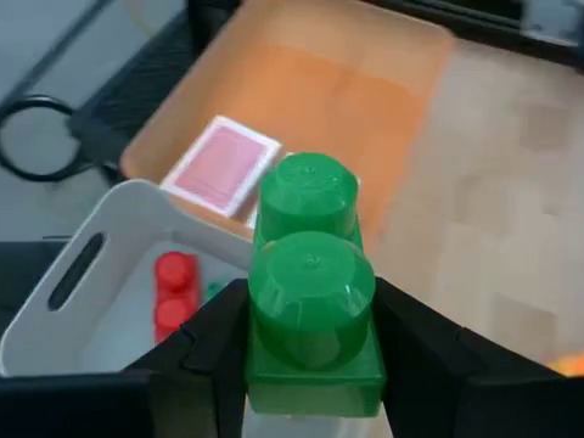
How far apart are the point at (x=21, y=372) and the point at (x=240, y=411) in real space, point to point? In the real scene, the point at (x=21, y=372) and the point at (x=240, y=411) are separated by 7.6 inches, point to point.
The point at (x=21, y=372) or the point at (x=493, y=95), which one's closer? In this photo, of the point at (x=493, y=95) and the point at (x=21, y=372), the one closer to the camera is the point at (x=21, y=372).
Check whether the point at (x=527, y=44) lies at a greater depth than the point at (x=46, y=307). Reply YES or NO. YES
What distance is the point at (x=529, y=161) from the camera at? The scene depth at the point at (x=529, y=161) is 14.8 inches.
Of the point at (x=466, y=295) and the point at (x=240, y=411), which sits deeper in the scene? When the point at (x=466, y=295) and the point at (x=240, y=411) are compared by camera distance, the farther is the point at (x=466, y=295).
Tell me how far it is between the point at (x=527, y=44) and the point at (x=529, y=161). Measured in 3D, the distance from the point at (x=527, y=44) to the point at (x=529, y=161) is 5.8 inches.
